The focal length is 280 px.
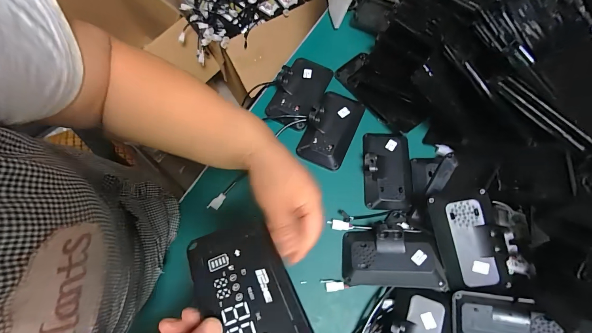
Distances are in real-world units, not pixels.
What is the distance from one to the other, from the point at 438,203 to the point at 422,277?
0.121 m

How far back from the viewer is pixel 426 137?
56.2cm

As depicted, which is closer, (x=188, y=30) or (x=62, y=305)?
(x=62, y=305)

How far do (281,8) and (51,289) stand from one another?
43.52 inches

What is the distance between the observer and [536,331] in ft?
1.292

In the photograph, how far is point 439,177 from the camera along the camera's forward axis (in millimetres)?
508

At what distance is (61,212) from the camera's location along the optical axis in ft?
0.744

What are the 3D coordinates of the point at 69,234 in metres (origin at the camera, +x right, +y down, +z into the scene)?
(-0.187, 0.056, 0.229)

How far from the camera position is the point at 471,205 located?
425 mm

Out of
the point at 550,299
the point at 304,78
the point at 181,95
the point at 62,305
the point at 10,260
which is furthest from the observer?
the point at 304,78

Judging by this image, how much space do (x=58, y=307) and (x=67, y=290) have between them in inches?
0.51

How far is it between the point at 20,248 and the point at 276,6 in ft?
3.630

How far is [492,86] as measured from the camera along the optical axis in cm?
39.8

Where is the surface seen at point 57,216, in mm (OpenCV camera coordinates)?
(-191, 40, 223)

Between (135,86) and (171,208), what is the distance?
11.03 inches

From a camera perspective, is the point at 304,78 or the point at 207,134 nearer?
the point at 207,134

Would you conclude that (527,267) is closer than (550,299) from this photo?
No

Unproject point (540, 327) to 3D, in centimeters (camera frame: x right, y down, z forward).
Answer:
(34.6, 22.8, 39.3)

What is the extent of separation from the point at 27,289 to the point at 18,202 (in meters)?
0.063

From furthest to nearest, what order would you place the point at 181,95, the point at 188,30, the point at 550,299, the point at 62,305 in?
the point at 188,30
the point at 550,299
the point at 181,95
the point at 62,305

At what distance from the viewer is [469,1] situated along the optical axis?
51.0 centimetres

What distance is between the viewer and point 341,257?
1.611ft

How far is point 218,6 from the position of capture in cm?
107.3
